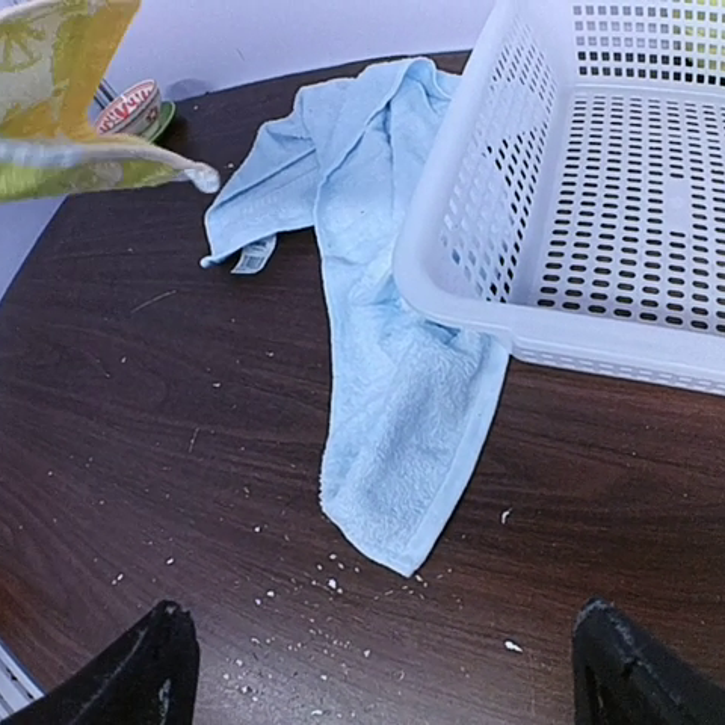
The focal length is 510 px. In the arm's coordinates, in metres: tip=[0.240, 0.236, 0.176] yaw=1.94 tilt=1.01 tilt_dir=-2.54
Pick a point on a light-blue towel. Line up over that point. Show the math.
Light-blue towel: at (333, 166)
Spot straight below the gripper: (496, 634)
Gap right in the picture ≈ -0.084 m
Gap up in the picture ≈ 0.348 m
Picture right, in the arm's axes = (cos(yaw), sin(yaw)) = (cos(1.94), sin(1.94)) = (-0.361, 0.933)
Picture up, in the arm's axes = (-sin(yaw), cos(yaw)) = (-0.933, -0.361)
Move = gap right × picture right + gap up × picture up = -0.084 × (-0.361, 0.933) + 0.348 × (-0.933, -0.361) = (-0.294, -0.204) m
Goal = tip + move = (0.240, 0.236) + (-0.294, -0.204) = (-0.054, 0.032) m
Length of the move = √((-0.294)² + (-0.204)²) = 0.358 m
Lined up before the move (within 0.02 m)? 0.358 ≥ 0.02, so no
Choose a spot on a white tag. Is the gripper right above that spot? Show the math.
White tag: at (256, 256)
Spot straight below the gripper: (496, 634)
Gap right in the picture ≈ -0.163 m
Gap up in the picture ≈ 0.294 m
Picture right, in the arm's axes = (cos(yaw), sin(yaw)) = (cos(1.94), sin(1.94)) = (-0.361, 0.933)
Picture up, in the arm's axes = (-sin(yaw), cos(yaw)) = (-0.933, -0.361)
Move = gap right × picture right + gap up × picture up = -0.163 × (-0.361, 0.933) + 0.294 × (-0.933, -0.361) = (-0.215, -0.258) m
Goal = tip + move = (0.240, 0.236) + (-0.215, -0.258) = (0.025, -0.022) m
Length of the move = √((-0.215)² + (-0.258)²) = 0.336 m
Lined up (within 0.02 m)? 0.336 ≥ 0.02, so no
